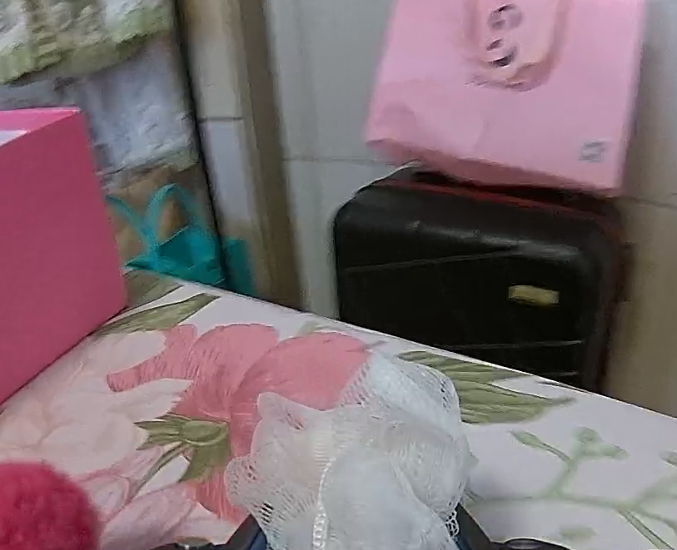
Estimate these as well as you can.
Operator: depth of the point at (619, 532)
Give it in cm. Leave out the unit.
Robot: 17.1
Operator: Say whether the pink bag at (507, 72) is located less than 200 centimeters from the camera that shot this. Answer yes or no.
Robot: yes
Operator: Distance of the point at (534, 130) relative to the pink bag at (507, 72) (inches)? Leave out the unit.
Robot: 3.1
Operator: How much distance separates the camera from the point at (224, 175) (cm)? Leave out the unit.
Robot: 127.4
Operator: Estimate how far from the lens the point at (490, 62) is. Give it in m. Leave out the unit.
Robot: 0.690
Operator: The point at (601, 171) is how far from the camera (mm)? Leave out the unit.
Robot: 625
